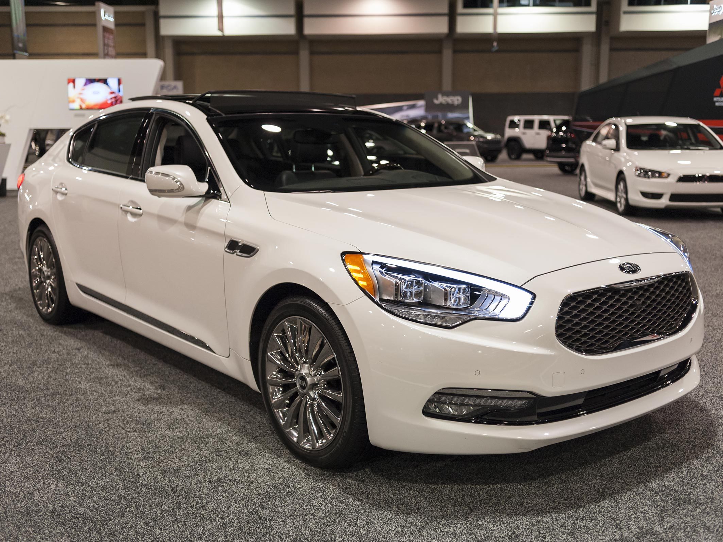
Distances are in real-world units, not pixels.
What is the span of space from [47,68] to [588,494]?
17341 millimetres

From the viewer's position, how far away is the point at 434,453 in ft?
8.90

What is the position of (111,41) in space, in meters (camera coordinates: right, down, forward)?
(-7.82, -7.18, 22.71)

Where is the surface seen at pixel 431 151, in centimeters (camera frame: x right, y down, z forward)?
(41, -69, 423)

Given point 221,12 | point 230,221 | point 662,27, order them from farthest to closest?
point 662,27 → point 221,12 → point 230,221

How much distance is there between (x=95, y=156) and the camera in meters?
4.47

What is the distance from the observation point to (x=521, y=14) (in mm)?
31186

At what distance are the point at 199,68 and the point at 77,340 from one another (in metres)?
31.7

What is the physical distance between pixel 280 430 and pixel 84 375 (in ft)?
5.19

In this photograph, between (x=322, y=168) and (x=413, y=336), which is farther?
(x=322, y=168)

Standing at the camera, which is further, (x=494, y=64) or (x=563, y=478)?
(x=494, y=64)

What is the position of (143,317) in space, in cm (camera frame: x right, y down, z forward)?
(-117, 25, 390)

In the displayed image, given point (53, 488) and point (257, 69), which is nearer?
point (53, 488)

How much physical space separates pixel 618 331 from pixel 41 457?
2424mm

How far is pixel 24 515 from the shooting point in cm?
264

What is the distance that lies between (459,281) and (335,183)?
4.02 feet

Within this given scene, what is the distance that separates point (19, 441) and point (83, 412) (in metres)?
0.38

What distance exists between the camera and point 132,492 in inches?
110

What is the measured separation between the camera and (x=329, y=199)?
3.25m

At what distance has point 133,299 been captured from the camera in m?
3.96

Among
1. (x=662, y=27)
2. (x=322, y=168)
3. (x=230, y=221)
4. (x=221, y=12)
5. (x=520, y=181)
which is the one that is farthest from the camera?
(x=662, y=27)

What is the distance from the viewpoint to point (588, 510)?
2.66 metres

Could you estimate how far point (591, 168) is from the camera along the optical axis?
40.6ft
